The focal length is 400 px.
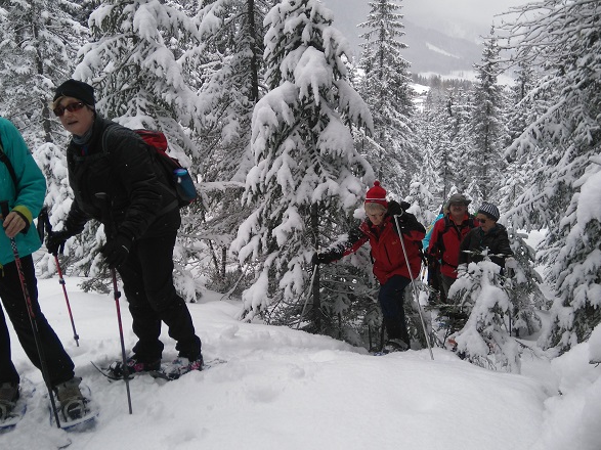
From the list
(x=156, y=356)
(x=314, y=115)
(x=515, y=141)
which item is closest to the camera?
(x=156, y=356)

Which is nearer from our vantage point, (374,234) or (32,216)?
(32,216)

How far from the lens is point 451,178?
42.2 metres

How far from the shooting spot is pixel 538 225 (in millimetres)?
9873

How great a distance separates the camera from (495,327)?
4875 mm

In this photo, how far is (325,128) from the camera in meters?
7.01

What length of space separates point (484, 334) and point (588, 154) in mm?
4656

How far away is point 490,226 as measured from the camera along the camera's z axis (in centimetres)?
669

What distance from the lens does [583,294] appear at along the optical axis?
606cm

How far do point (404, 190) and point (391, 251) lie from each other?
88.9 feet

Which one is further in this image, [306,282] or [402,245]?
[306,282]

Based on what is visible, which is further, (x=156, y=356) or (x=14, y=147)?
(x=156, y=356)

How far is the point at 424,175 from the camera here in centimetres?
3479

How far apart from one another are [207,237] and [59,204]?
458 centimetres

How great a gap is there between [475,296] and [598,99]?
499cm

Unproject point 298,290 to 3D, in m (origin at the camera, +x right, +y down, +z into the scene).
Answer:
(-0.03, 1.15, 7.01)

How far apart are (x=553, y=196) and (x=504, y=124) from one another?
29.6m

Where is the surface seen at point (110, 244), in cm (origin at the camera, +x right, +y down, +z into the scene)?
(-143, 15, 308)

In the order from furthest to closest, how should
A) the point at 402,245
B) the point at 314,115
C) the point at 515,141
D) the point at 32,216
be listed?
1. the point at 515,141
2. the point at 314,115
3. the point at 402,245
4. the point at 32,216

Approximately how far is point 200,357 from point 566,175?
7.57 meters

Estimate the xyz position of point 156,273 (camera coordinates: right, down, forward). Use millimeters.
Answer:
(-1285, 435, 3642)

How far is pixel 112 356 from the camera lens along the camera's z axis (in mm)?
4406

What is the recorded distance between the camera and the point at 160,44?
8.75 meters
